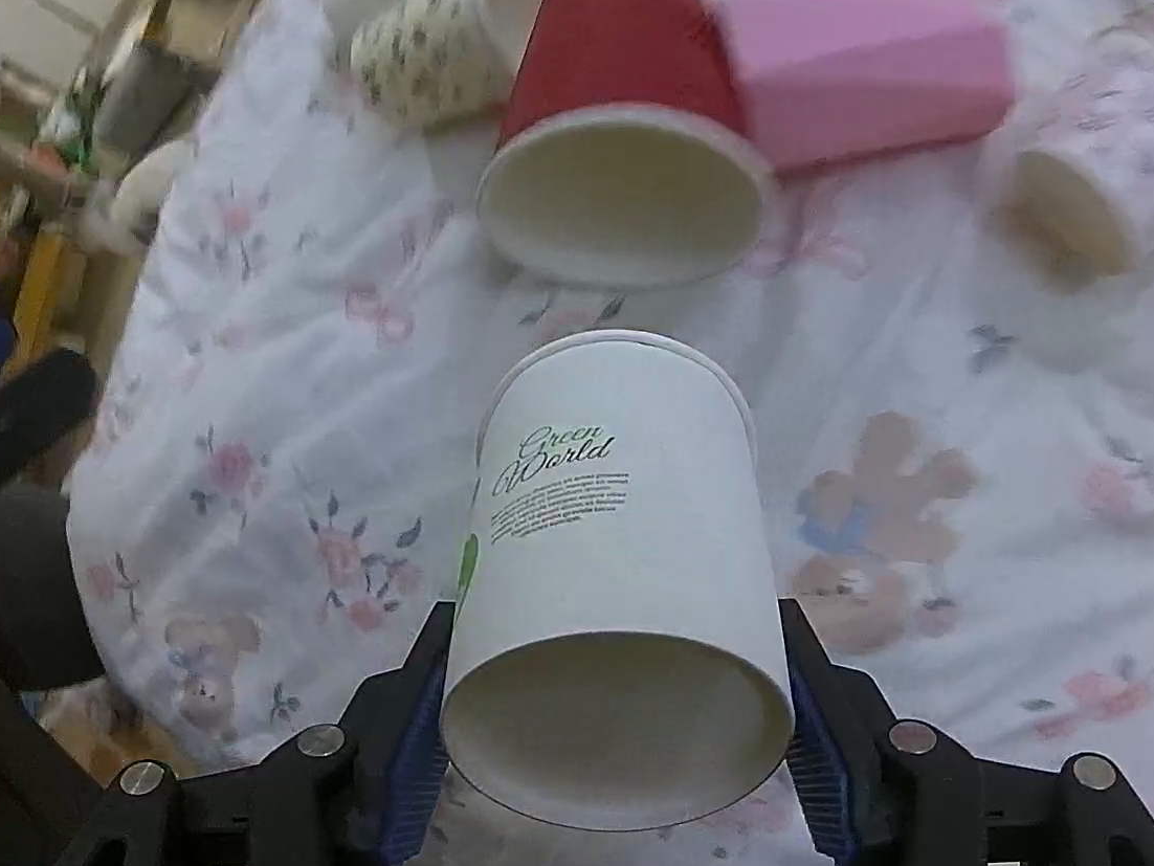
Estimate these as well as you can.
Measured side to side, is the white paper cup at (616, 688) larger than 12cm? True or false? -> False
The small pink-print cup at (1122, 154) — depth? -> Approx. 12.8cm
What distance is the white paper cup at (616, 688) from the camera at? -> Approx. 8.7cm
